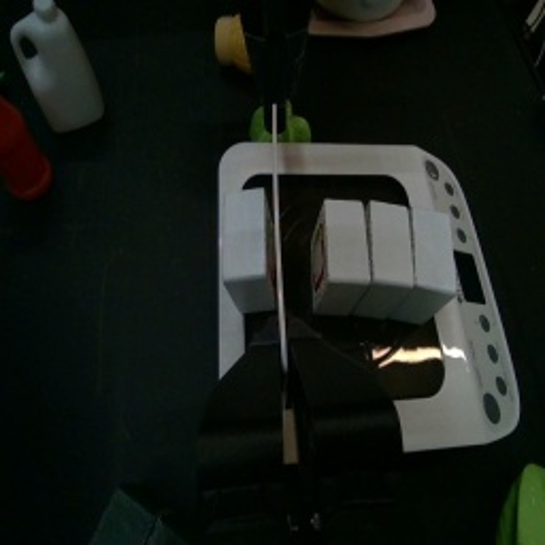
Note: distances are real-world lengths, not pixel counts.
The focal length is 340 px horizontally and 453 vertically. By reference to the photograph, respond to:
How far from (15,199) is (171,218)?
0.110 meters

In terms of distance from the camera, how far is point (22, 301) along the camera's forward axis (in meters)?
0.210

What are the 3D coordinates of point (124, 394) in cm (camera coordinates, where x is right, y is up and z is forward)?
(-8.8, -5.3, 19.6)

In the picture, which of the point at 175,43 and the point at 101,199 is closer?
the point at 101,199

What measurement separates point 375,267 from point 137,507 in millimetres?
138

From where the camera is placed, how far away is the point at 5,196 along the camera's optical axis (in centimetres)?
23.3

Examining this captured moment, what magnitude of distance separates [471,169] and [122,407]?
0.964 feet

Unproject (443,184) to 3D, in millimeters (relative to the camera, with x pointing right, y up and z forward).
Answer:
(122, 49, 239)

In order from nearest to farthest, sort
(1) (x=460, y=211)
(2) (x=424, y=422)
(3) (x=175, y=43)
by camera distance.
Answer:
1. (2) (x=424, y=422)
2. (1) (x=460, y=211)
3. (3) (x=175, y=43)

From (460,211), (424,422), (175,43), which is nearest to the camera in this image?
(424,422)

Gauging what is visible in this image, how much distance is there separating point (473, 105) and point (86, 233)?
333 millimetres

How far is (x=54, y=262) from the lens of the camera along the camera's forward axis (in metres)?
0.220

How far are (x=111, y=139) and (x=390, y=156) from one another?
0.210m

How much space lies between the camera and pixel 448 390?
18.3 cm

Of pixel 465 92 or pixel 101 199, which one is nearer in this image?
pixel 101 199

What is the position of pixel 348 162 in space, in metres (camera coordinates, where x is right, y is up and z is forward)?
(0.052, 0.058, 0.232)

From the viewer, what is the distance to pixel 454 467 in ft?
0.653

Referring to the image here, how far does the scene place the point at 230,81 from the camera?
11.33 inches

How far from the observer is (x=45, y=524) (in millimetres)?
173

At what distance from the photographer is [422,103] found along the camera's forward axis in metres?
0.296

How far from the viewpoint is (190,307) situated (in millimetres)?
217

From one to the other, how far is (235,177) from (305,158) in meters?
0.050
